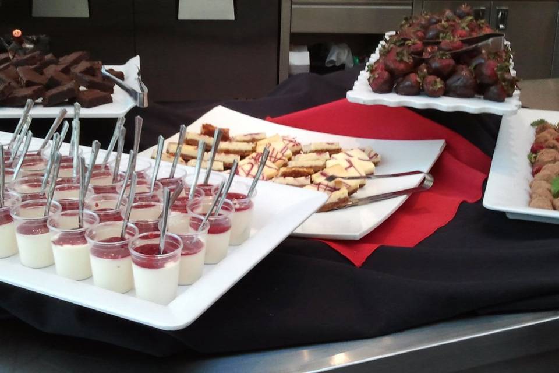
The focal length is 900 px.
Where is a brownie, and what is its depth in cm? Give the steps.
Position in the image: (94, 83)
Opposite edges: (74, 76), (112, 88)
Size in the image = sqrt((112 - 74)^2 + (88 - 76)^2) = 40 px
Physical size: about 5.8 cm
Distance from the camera = focal length * physical size / size in the image = 900 * 5.8 / 40 = 130.5 cm
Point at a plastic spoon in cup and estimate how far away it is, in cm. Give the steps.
Position in the image: (164, 219)
Opposite edges: (161, 253), (167, 187)
Size in the image = sqrt((167 - 161)^2 + (253 - 187)^2) = 66 px
Physical size: about 6.2 cm
Distance from the camera = focal length * physical size / size in the image = 900 * 6.2 / 66 = 84.5 cm
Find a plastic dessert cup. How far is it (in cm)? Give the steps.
Position in the image: (156, 266)
Opposite edges: (154, 232), (158, 303)
Size in the image = sqrt((158 - 154)^2 + (303 - 232)^2) = 71 px
Physical size: about 6.6 cm
Distance from the camera = focal length * physical size / size in the image = 900 * 6.6 / 71 = 83.7 cm
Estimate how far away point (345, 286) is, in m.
0.92
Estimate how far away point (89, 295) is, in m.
0.81
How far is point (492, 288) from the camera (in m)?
0.91
